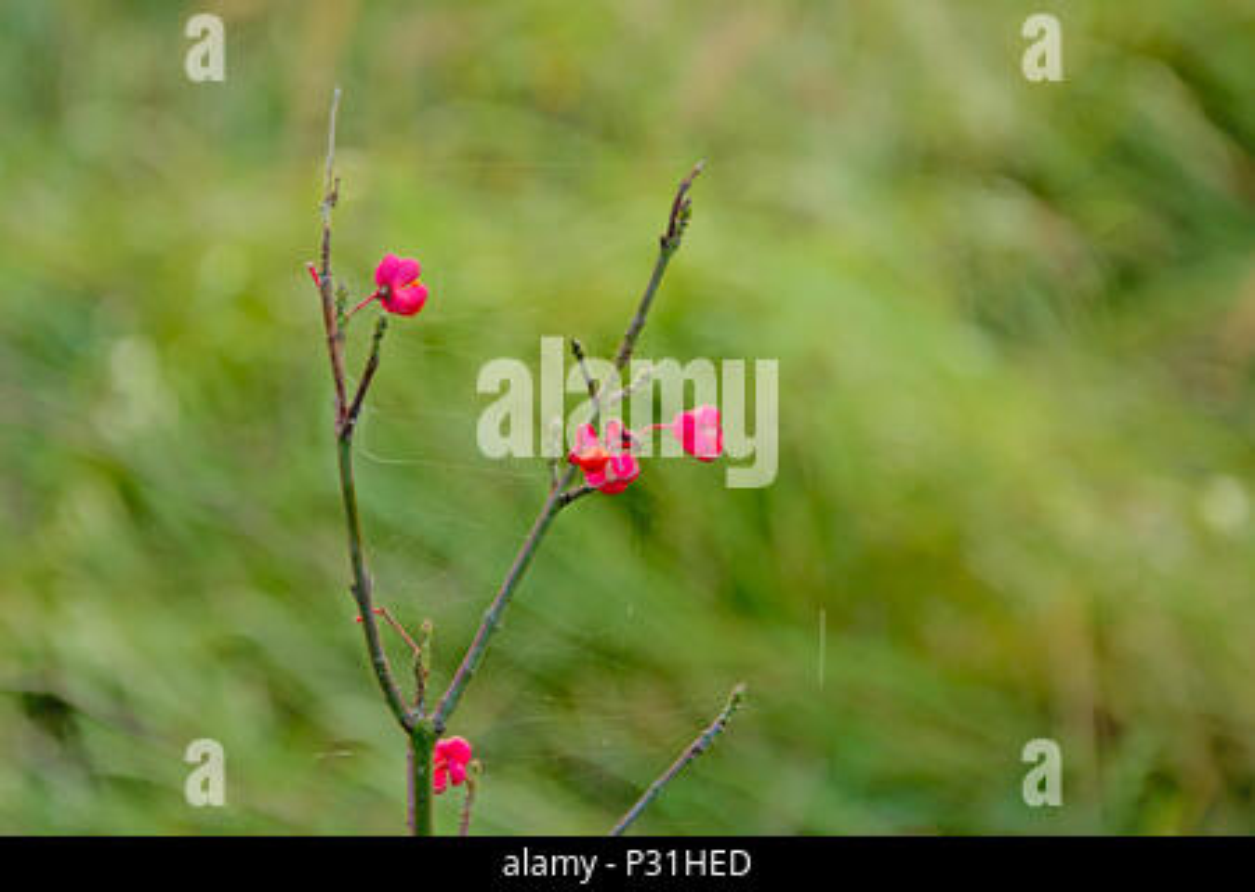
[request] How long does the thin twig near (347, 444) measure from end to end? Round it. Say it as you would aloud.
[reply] sixteen centimetres
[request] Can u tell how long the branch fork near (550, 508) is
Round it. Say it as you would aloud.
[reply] nineteen centimetres
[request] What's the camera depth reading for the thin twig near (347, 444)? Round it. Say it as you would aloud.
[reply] fifty-five centimetres
